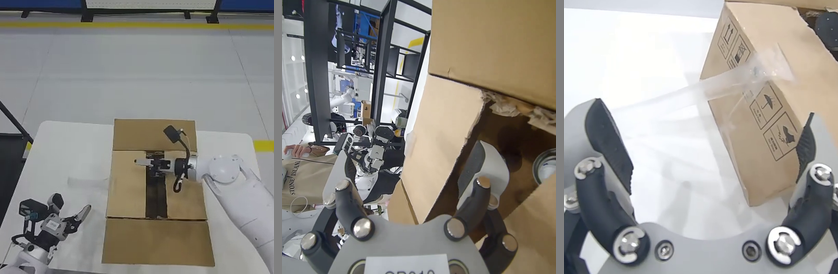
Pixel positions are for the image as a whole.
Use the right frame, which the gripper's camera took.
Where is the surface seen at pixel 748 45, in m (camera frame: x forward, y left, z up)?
(0.225, -0.055, 0.105)

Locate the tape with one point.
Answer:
(729, 79)

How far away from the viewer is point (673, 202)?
11.15 inches

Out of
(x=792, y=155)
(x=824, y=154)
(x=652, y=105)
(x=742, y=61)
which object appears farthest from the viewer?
(x=652, y=105)

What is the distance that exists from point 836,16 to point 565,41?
17.89 inches

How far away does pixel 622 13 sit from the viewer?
0.43m

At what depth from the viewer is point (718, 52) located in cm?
29.7

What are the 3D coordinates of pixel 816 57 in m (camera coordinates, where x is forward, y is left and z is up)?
(0.227, -0.135, 0.092)

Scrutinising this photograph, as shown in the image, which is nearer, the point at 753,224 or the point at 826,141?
the point at 826,141

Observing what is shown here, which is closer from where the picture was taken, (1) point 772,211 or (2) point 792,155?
(2) point 792,155

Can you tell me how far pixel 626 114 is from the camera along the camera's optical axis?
325mm

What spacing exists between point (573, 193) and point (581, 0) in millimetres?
1774

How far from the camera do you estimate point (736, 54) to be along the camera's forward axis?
25.2 centimetres

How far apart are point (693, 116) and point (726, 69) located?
101 millimetres

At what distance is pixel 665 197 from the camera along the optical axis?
0.28 m

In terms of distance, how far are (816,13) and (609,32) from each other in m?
0.40

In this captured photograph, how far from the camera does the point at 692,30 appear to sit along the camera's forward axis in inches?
18.18

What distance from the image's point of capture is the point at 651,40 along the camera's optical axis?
41.5cm
